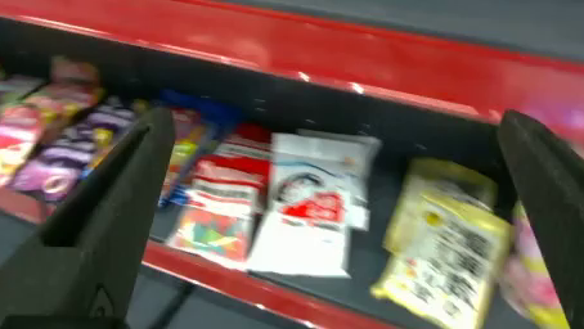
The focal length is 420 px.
Depth ordering question: the spot at pixel <206, 282> in front of the spot at pixel <401, 41> relative to the camera?
[1] No
[2] Yes
Answer: [1]
Need to know if the spot at pixel <498, 84> is further from the camera than the spot at pixel <201, 266>.
[1] No
[2] Yes
Answer: [1]
distance camera the spot at pixel <567, 276>
[1] 0.055 m
[2] 0.093 m
Answer: [2]
How far off is the spot at pixel <41, 190> from whoever took this picture?
[1] 0.421 m
[2] 1.186 m
[3] 0.707 m
Answer: [3]
From the camera, how far is the spot at pixel <580, 37>?
[1] 0.034 m
[2] 0.065 m
[3] 0.124 m
[4] 0.235 m
Answer: [4]
Please determine how far apart the spot at pixel <580, 37> and the spot at pixel <41, 190> are.
[1] 0.752 m
[2] 1.552 m
Answer: [1]
